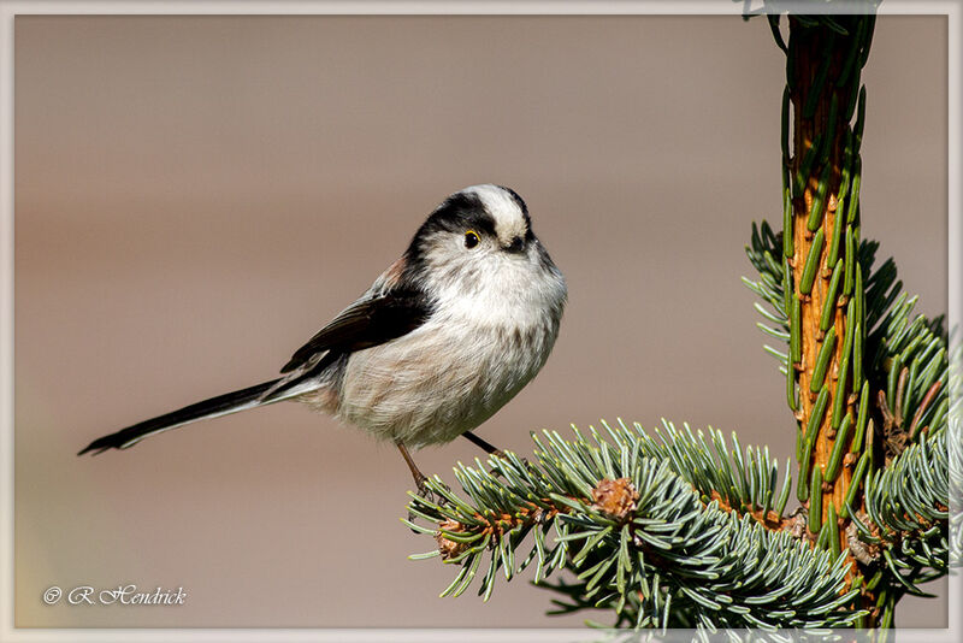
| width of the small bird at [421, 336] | 2.2 in |
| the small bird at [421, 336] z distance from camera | 13.5 in |
